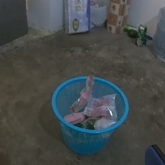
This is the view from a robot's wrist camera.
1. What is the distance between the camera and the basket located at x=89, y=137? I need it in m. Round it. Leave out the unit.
0.50
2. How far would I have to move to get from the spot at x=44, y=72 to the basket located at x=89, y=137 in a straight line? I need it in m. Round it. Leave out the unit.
0.53
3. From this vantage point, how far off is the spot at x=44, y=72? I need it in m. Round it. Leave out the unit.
0.95
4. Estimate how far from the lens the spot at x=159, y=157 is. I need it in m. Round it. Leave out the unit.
0.09
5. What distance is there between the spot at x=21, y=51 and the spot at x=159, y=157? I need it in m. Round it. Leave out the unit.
1.11
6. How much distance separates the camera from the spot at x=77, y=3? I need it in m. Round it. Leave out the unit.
1.21
